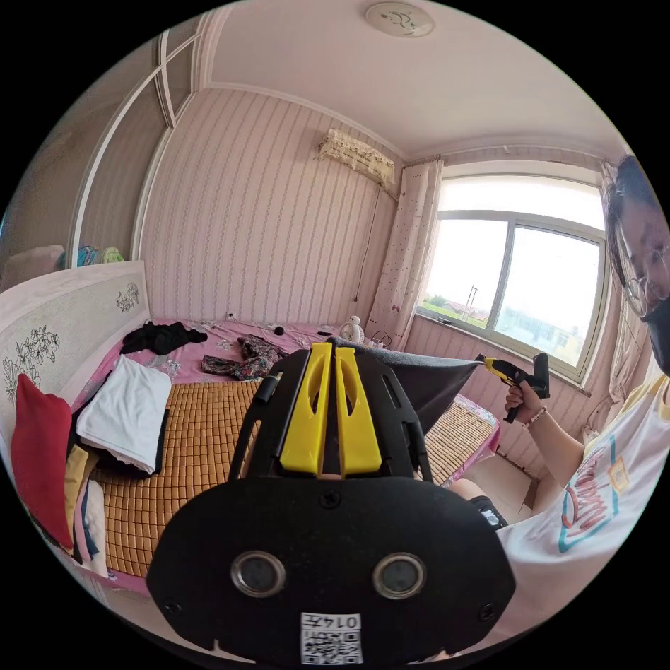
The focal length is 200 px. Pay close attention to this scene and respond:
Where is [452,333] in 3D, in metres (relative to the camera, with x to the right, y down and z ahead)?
(1.320, -0.022, 2.000)

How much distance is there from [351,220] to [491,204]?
1830 millimetres

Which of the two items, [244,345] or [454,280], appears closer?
[244,345]

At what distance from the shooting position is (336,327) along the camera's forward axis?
2562 millimetres

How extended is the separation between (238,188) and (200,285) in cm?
107.2

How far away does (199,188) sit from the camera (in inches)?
53.92

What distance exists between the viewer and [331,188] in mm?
2020

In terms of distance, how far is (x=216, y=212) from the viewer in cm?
156.9

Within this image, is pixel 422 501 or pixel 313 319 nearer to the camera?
pixel 422 501

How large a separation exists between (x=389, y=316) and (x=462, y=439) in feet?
6.540

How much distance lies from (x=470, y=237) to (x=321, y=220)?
1.869 metres

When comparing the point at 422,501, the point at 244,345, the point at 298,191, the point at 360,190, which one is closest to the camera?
the point at 422,501

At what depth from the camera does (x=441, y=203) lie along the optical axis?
2222mm

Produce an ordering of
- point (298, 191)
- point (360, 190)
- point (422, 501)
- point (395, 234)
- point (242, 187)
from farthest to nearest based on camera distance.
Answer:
point (395, 234), point (360, 190), point (298, 191), point (242, 187), point (422, 501)

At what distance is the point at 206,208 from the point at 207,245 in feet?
1.285

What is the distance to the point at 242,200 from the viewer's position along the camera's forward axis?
5.382ft

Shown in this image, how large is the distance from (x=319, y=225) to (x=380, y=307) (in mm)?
1405

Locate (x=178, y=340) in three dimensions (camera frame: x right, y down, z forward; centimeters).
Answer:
(-120.1, 2.9, 124.4)

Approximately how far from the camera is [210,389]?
887mm

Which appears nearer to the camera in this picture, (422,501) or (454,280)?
(422,501)

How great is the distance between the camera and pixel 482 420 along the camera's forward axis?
104.2 cm

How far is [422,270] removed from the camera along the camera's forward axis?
89.25 inches

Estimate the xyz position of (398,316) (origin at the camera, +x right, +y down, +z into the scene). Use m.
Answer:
(0.823, -0.239, 2.505)
